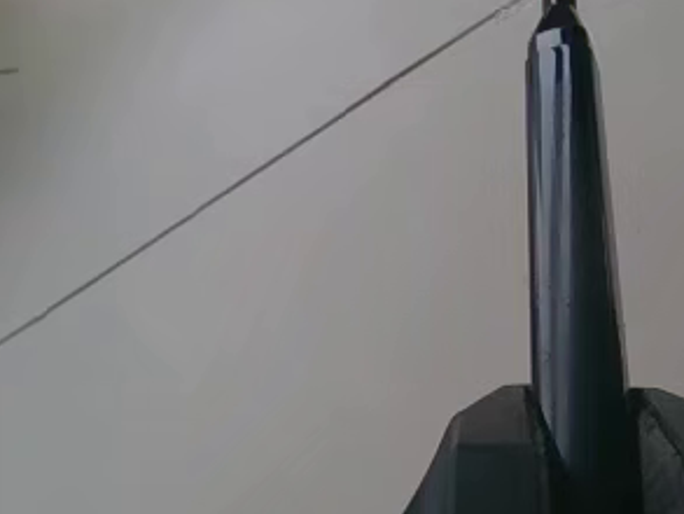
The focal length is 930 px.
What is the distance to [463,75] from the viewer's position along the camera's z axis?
1.052ft

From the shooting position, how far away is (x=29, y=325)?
0.26 m

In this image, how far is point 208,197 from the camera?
0.951 feet

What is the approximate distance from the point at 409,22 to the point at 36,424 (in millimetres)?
203

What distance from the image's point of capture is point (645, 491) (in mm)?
81

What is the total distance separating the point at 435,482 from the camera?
0.246 ft

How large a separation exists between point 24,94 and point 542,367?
0.982 feet

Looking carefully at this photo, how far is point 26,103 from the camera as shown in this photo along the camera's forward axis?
34.8cm

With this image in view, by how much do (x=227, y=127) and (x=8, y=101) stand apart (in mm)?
86

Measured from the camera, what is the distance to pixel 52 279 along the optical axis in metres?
0.27

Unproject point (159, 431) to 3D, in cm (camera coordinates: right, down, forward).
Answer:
(-4.2, 4.1, 22.3)

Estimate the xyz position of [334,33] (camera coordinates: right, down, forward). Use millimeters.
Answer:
(-1, -82, 355)

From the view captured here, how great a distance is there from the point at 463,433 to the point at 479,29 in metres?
0.28

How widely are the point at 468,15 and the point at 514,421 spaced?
0.29 metres

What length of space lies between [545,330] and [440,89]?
0.755ft

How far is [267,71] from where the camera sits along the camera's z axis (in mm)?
341

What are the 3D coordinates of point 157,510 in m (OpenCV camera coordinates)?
(-0.040, 0.056, 0.206)

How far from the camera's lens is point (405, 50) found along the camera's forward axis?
34.0 cm
